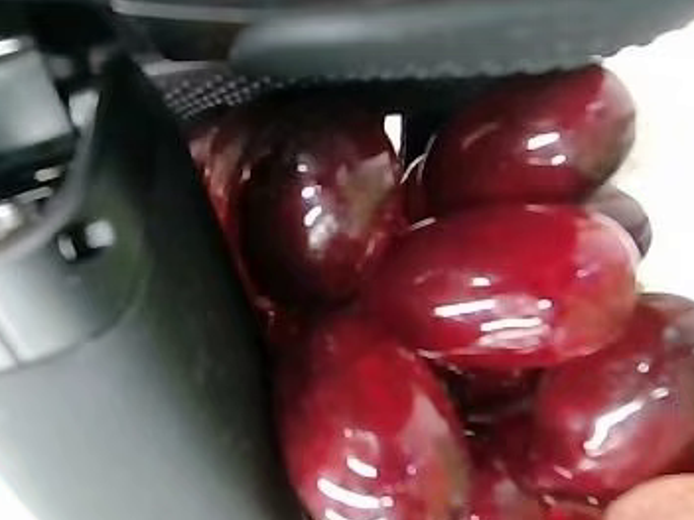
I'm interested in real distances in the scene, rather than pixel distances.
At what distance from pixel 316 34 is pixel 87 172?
0.077 feet

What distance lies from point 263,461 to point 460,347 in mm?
28

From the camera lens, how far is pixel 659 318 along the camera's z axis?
0.267 feet

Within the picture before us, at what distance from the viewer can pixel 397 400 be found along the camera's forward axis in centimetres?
6.8

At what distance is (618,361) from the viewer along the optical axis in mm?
79

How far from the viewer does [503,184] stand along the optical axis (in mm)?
78

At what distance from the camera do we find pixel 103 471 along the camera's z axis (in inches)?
2.36

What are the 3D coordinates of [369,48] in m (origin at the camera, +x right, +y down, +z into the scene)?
(0.002, -0.020, 0.057)

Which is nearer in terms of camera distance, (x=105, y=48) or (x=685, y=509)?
(x=105, y=48)

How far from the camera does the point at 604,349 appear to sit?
78mm

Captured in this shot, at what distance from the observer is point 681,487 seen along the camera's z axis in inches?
3.08

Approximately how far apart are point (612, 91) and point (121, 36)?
0.192 ft

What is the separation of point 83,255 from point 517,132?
0.054 metres

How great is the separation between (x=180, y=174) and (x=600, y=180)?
5.3 cm

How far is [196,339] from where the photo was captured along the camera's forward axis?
0.059 metres

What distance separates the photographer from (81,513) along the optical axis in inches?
2.49

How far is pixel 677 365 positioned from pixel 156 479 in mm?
65

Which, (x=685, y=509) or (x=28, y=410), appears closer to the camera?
(x=28, y=410)

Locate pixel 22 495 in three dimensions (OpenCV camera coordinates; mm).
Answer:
(-38, 28, 64)

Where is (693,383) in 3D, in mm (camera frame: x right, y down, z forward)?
(42, 16, 80)
